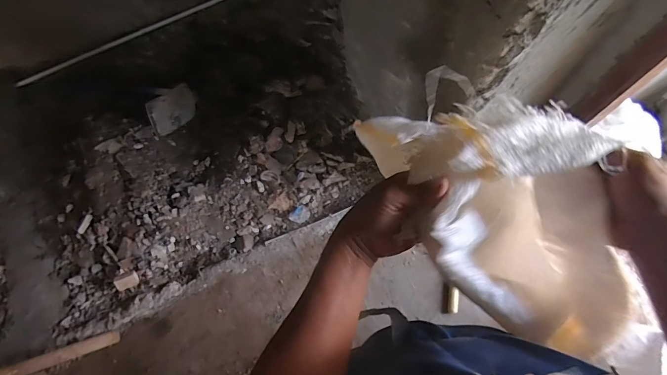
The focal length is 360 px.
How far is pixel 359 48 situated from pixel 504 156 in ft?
3.465

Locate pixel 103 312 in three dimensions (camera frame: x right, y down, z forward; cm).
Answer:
(-81.8, 44.4, 128.9)

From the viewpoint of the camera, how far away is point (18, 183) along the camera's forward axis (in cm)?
146.1

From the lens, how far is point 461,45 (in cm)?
73.1

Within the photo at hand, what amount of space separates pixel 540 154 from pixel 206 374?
1291mm

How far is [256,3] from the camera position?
5.553 ft

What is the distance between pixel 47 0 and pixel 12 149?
2.159 ft

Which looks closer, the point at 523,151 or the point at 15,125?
the point at 523,151

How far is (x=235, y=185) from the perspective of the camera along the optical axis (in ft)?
4.543

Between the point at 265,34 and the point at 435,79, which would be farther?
the point at 265,34

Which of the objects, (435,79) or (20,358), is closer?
(435,79)

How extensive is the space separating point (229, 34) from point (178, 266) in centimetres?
104.8

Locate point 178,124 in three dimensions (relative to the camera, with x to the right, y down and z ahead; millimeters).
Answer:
(-646, -263, 1512)

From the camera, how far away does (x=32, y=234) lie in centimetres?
136.1

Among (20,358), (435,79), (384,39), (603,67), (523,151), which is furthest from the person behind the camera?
(20,358)

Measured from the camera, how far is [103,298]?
1.362 metres

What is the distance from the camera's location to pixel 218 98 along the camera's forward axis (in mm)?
1605

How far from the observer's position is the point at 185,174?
1.455 metres

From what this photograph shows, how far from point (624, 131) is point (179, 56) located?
174.3 centimetres

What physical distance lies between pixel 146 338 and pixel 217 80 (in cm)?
107.4

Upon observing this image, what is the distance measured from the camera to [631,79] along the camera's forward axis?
75.5 cm

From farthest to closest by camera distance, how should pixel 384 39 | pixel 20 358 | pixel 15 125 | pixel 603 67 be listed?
pixel 15 125 > pixel 20 358 > pixel 384 39 > pixel 603 67

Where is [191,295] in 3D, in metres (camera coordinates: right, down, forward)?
(-0.512, 0.392, 1.310)
